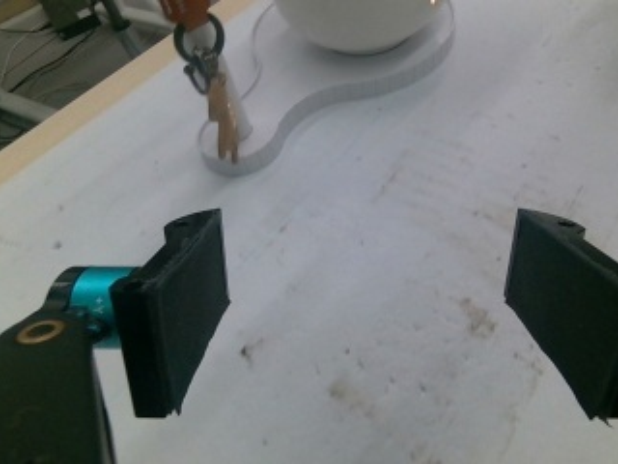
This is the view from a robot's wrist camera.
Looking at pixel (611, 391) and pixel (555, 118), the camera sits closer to pixel (611, 391).
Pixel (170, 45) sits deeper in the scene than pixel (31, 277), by sixteen centimetres.
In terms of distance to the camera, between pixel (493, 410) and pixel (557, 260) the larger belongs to pixel (493, 410).
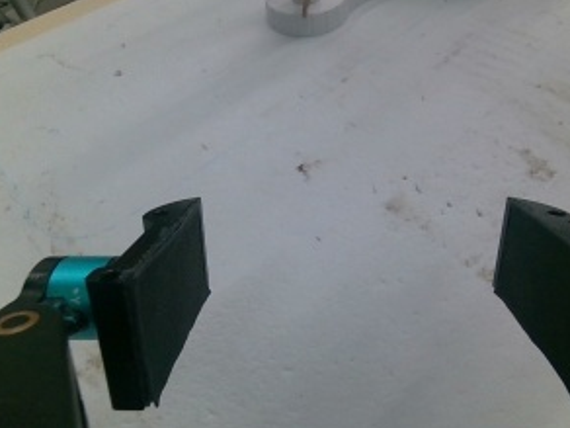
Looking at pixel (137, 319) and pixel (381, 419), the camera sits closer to pixel (137, 319).
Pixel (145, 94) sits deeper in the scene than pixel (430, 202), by eight centimetres.
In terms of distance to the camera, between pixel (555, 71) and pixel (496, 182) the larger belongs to pixel (555, 71).
